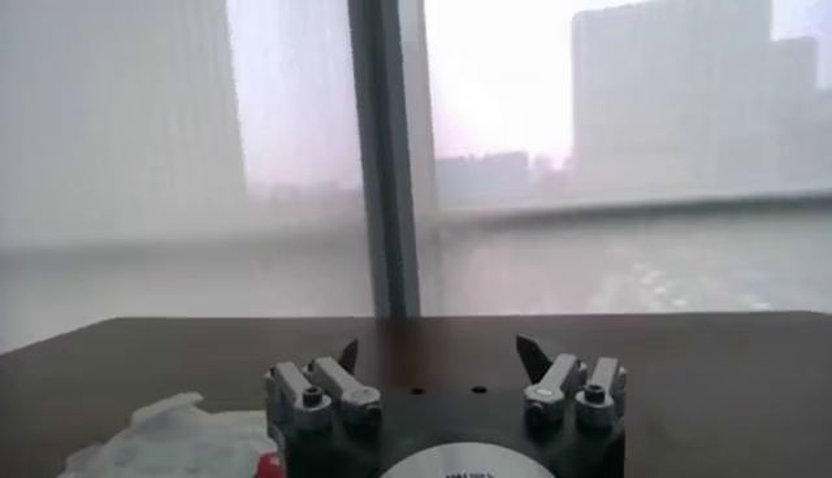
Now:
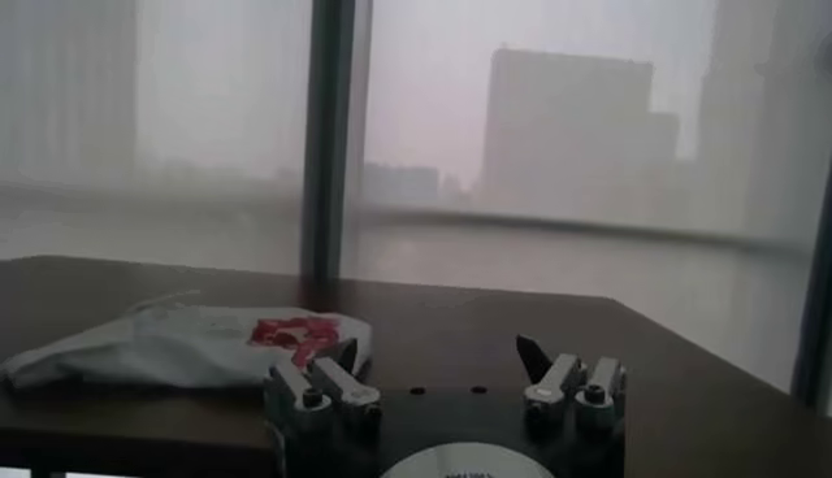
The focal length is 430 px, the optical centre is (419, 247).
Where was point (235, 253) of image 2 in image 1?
[303, 292]
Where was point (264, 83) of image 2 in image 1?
[307, 94]
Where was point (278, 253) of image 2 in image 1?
[350, 291]
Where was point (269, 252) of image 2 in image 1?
[338, 286]
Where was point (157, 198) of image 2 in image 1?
[216, 240]
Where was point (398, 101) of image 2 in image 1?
[464, 84]
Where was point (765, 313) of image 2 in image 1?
out of view
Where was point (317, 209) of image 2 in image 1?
[385, 230]
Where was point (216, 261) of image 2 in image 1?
[284, 303]
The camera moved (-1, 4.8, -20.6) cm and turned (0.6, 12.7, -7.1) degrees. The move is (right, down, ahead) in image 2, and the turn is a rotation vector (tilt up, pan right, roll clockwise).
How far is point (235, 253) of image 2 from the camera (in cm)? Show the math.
Match in image 1: (303, 292)
Lens distortion: small
With the camera's turn undone = (303, 292) rotated by (-0.6, -12.7, 7.1) degrees = (187, 279)
Parallax in x = 187 - 235 = -48 px
Pixels from centre = 187 - 419 = -232 px
Depth = (focal length × move right - pixels from centre × move ahead) / parallax = (430 × (-1) - (-232) × (-20.6)) / (-48) = (-430 - 4779.2) / (-48) = -5209.2 / (-48) = 108.5 cm
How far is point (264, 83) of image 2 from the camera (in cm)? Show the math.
Match in image 1: (307, 94)
Lens distortion: small
With the camera's turn undone = (307, 94) rotated by (-0.6, -12.7, 7.1) degrees = (220, 67)
Parallax in x = 220 - 264 = -44 px
Pixels from centre = 220 - 419 = -199 px
Depth = (focal length × move right - pixels from centre × move ahead) / parallax = (430 × (-1) - (-199) × (-20.6)) / (-44) = (-430 - 4099.4) / (-44) = -4529.4 / (-44) = 102.9 cm
